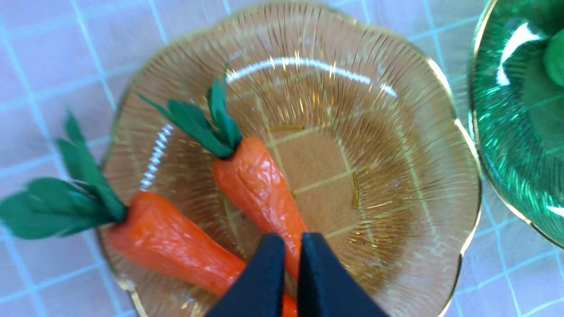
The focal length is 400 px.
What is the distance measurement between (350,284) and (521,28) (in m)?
0.286

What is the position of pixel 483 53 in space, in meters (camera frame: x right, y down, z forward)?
(0.141, -0.078, 0.283)

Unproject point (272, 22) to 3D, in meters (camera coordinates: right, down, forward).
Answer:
(-0.007, -0.082, 0.232)

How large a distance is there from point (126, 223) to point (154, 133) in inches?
2.16

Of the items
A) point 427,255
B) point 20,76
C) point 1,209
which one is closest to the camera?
point 1,209

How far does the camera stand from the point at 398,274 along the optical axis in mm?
292

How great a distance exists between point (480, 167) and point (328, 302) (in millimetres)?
218

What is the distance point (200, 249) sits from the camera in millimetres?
236

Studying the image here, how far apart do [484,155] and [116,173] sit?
0.804ft

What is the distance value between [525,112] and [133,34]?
0.290m

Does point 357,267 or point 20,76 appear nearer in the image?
point 20,76

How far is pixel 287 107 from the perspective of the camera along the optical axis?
0.271m

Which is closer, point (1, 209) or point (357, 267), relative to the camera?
point (1, 209)

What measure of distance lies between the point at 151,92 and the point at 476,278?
0.277 metres

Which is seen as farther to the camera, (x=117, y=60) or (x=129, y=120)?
(x=117, y=60)

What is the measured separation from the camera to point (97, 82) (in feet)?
0.857

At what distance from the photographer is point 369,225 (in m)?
0.295

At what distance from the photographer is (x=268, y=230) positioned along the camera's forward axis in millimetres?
244

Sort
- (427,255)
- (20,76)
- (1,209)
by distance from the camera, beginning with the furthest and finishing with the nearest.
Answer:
(427,255) > (20,76) > (1,209)

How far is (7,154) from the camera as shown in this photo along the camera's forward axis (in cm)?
25.7

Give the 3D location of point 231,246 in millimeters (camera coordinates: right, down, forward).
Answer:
(-36, 59, 280)

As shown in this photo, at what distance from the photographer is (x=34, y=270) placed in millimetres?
266

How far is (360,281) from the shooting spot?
29.4cm
